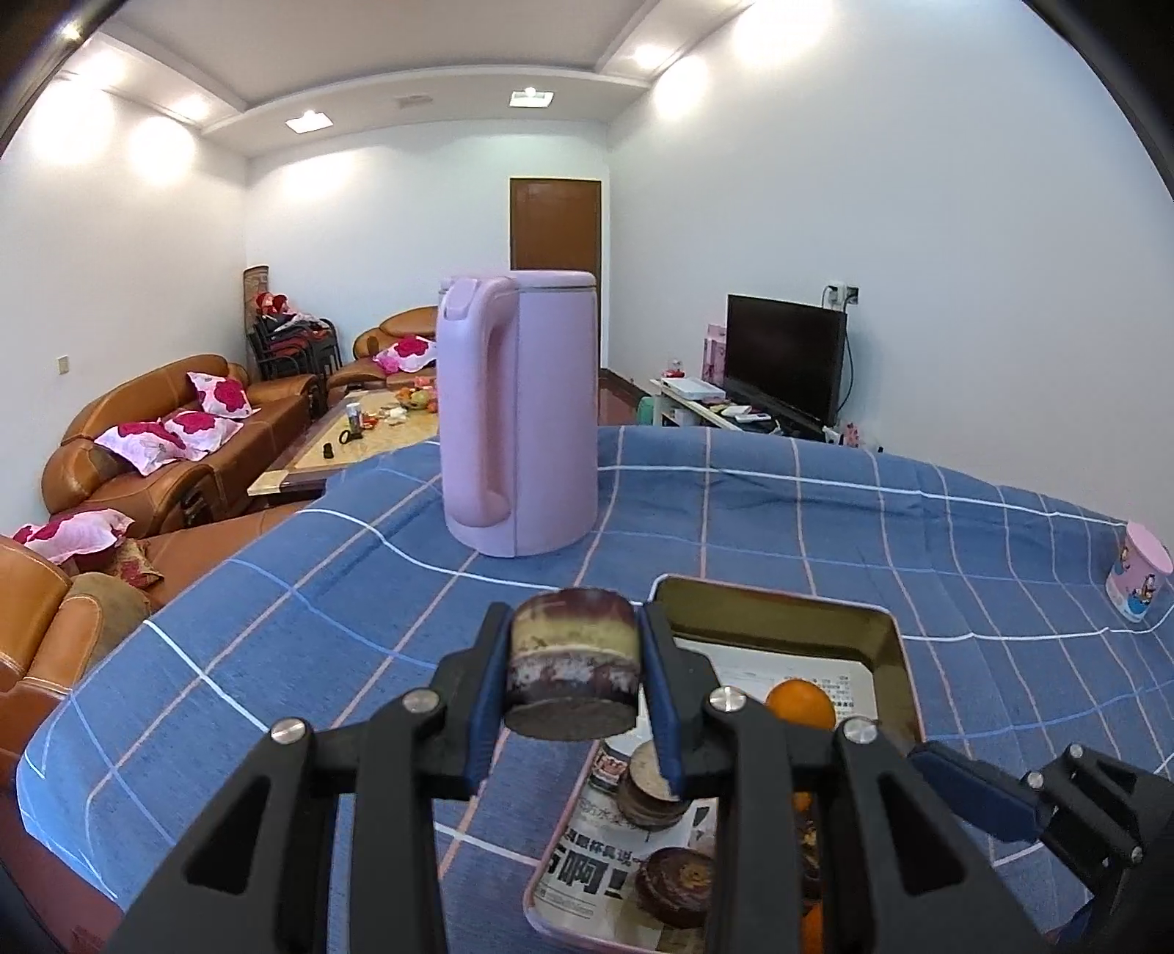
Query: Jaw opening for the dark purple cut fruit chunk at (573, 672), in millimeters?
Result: ~30mm
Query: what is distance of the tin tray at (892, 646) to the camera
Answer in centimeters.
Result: ~19.5cm
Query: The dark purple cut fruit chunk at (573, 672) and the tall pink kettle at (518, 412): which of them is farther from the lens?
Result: The tall pink kettle
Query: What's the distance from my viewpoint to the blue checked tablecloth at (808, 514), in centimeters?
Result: ~37.6cm
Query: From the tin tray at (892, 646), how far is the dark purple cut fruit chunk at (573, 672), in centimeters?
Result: ~21.1cm
